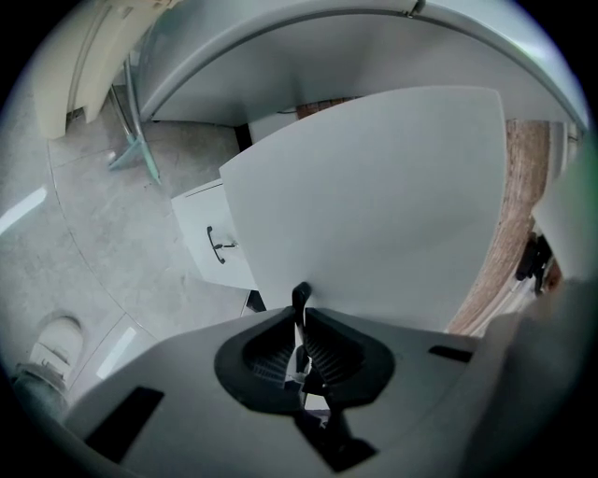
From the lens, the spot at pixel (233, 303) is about sixty-four centimetres away.
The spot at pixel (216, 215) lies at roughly thirty-three centimetres from the camera.
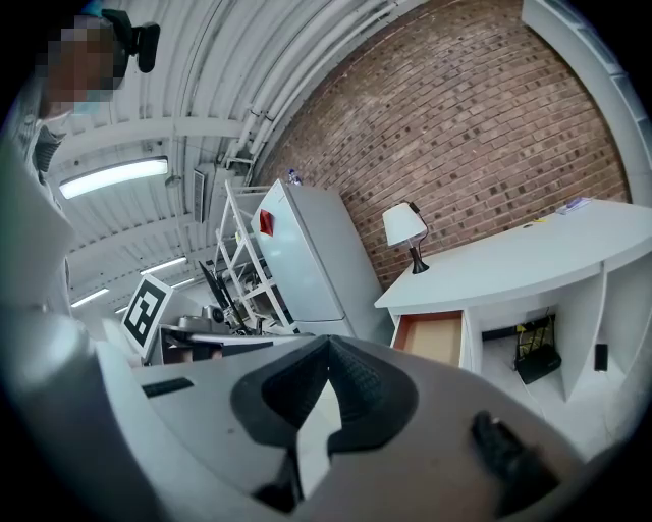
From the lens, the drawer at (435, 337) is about fifty-six centimetres away.
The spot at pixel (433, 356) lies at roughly fifty centimetres from the camera.
